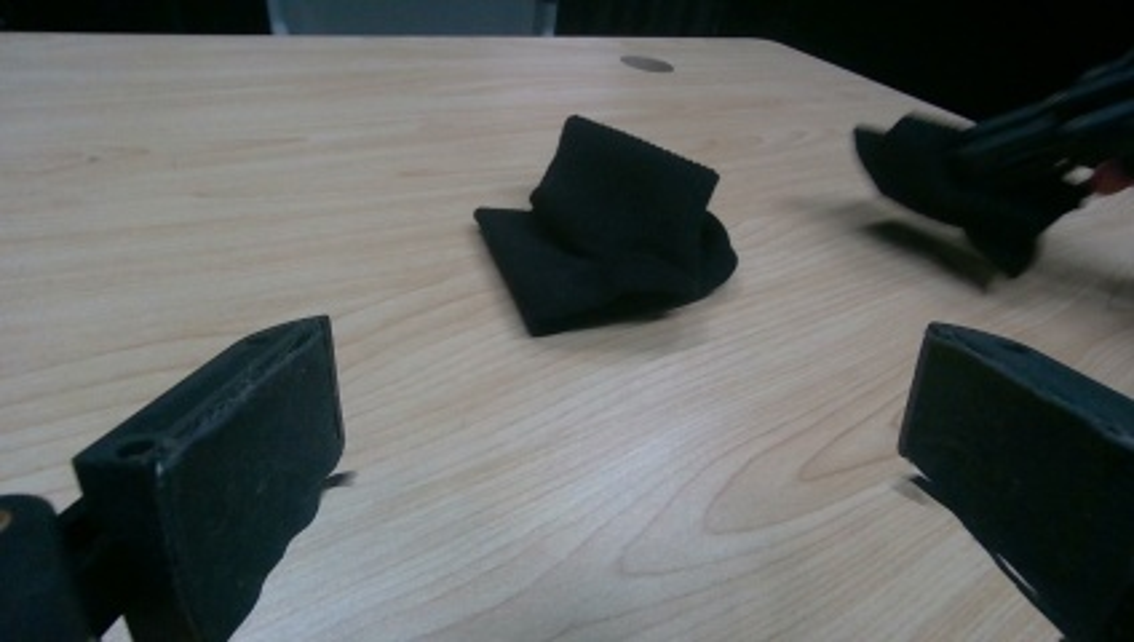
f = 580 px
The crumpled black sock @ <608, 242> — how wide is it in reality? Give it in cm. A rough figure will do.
I'd estimate 10 cm.
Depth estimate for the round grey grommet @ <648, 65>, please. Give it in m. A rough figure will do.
0.53 m, roughly.
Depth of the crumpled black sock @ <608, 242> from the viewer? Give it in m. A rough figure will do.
Estimated at 0.24 m.
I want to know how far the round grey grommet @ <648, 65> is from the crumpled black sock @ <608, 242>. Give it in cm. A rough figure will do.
The distance is about 36 cm.
